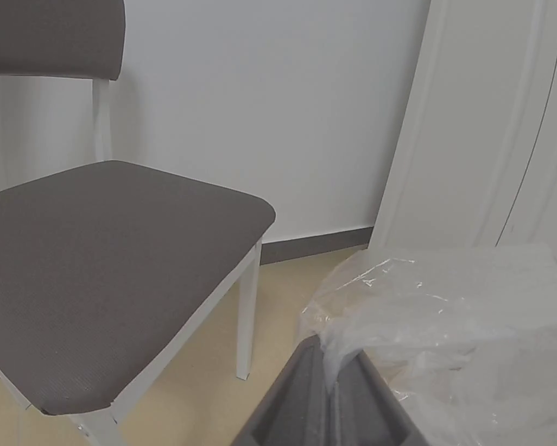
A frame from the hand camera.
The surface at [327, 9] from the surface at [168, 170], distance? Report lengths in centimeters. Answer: Looks like 66.0 cm.
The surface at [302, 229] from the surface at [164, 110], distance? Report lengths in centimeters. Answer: Looks like 63.4 cm.
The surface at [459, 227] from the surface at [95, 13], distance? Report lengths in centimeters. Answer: Looks like 93.0 cm.
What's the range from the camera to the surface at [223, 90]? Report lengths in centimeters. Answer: It's 70.1 cm away.
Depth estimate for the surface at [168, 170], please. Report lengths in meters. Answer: Its depth is about 0.739 m.
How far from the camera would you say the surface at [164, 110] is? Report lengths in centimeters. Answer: The camera is 66.1 cm from the surface at [164, 110].
